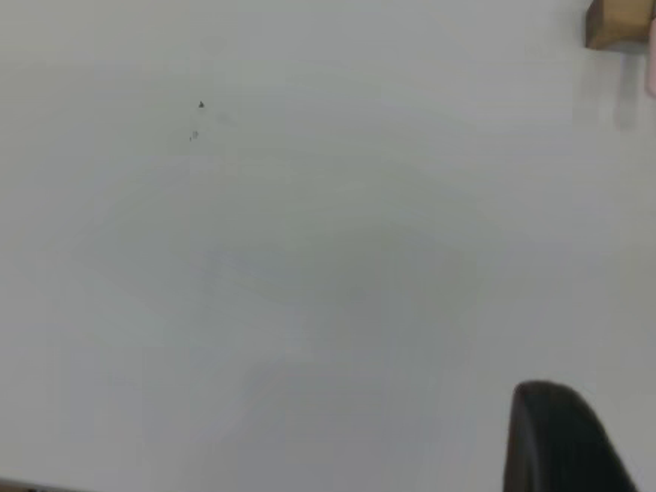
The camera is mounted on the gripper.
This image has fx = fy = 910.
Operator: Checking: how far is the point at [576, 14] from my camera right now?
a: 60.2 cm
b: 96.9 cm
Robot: a: 60.2 cm
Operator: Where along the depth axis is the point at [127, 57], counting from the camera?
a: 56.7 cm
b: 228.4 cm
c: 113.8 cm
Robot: a: 56.7 cm
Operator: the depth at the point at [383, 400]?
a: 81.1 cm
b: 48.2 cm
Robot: b: 48.2 cm
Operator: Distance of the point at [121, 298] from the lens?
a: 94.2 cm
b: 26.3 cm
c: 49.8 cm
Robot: c: 49.8 cm
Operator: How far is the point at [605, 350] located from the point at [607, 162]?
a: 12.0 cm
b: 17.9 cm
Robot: a: 12.0 cm
